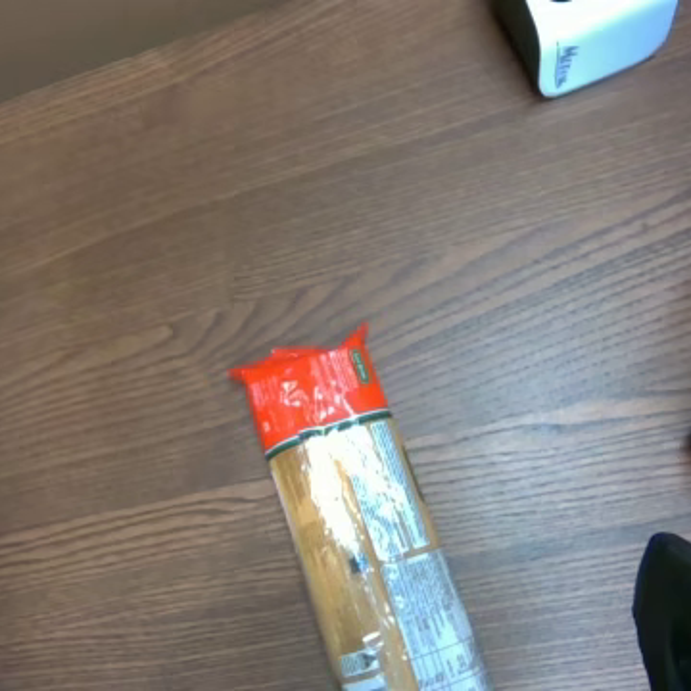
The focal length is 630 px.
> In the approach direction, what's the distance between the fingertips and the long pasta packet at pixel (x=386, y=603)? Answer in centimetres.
17.0 cm
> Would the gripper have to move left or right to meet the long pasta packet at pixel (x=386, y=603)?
right
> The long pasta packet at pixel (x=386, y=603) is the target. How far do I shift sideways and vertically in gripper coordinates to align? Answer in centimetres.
4.8 cm right and 19.9 cm down
